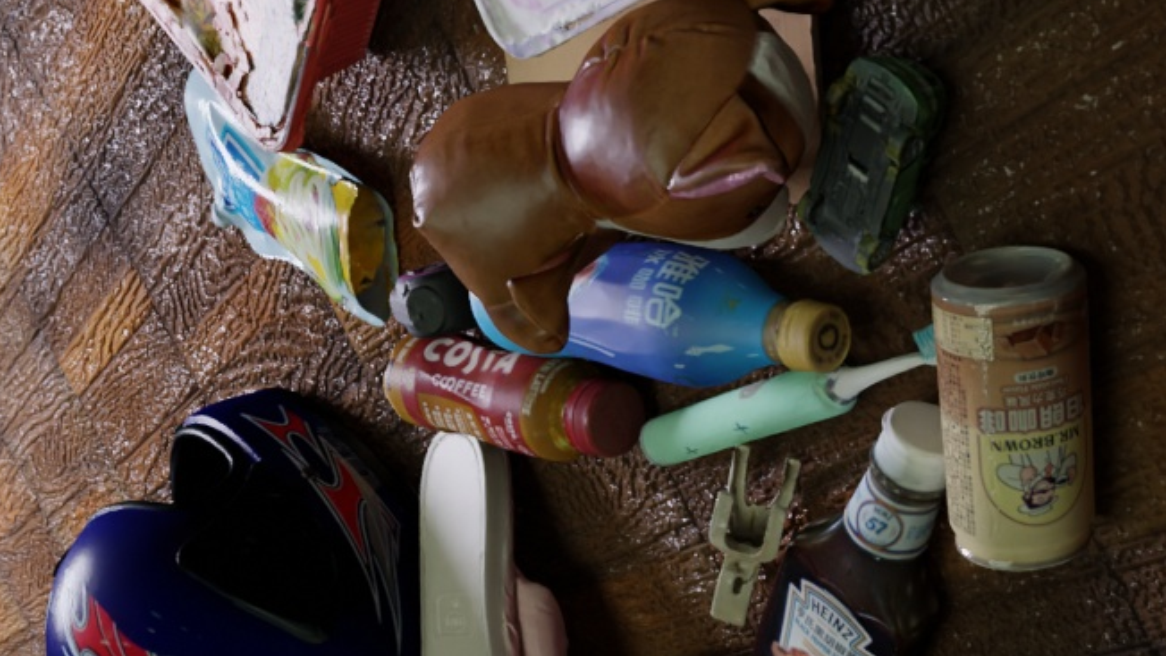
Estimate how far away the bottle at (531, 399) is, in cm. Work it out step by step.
Edges: (385, 371), (643, 426)
Real size ≈ 14.3 cm
Size in pixels = √((643 - 385)² + (426 - 371)²) = 264 px
Focal length ≈ 1640 px
Distance = focal length · real size / size in pixels = 1640 · 14.3 / 264 = 88.8 cm
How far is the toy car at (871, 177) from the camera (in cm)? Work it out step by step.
Edges: (909, 58), (838, 263)
Real size ≈ 8.6 cm
Size in pixels = √((909 - 838)² + (263 - 58)²) = 217 px
Distance = focal length · real size / size in pixels = 1640 · 8.6 / 217 = 65.0 cm
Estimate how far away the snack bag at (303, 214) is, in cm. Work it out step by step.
Edges: (191, 74), (384, 325)
Real size ≈ 19.3 cm
Size in pixels = √((384 - 191)² + (325 - 74)²) = 317 px
Distance = focal length · real size / size in pixels = 1640 · 19.3 / 317 = 99.8 cm
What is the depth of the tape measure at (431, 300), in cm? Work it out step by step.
Edges: (389, 301), (470, 301)
Real size ≈ 4.4 cm
Size in pixels = 470 - 389 = 81 px
Distance = focal length · real size / size in pixels = 1640 · 4.4 / 81 = 89.1 cm
